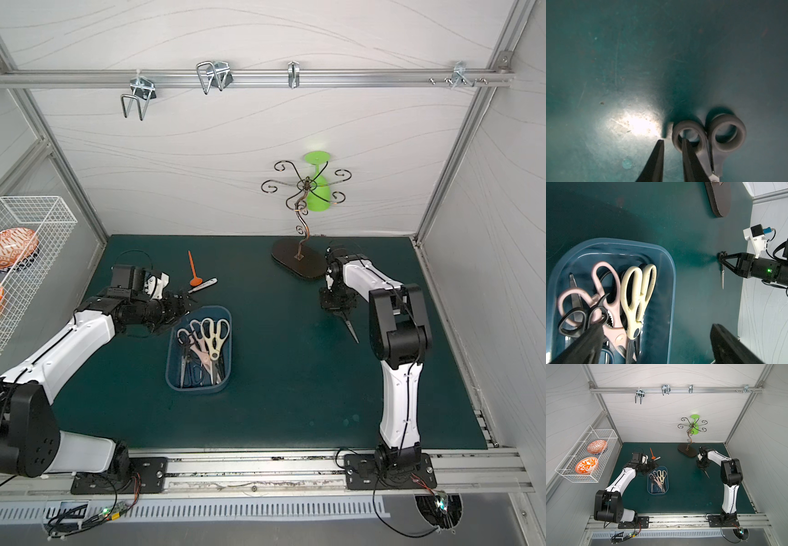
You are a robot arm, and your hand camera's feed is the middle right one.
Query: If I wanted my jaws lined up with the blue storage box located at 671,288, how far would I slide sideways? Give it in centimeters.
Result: 2 right
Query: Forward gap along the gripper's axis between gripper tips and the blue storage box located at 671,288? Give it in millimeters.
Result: 104
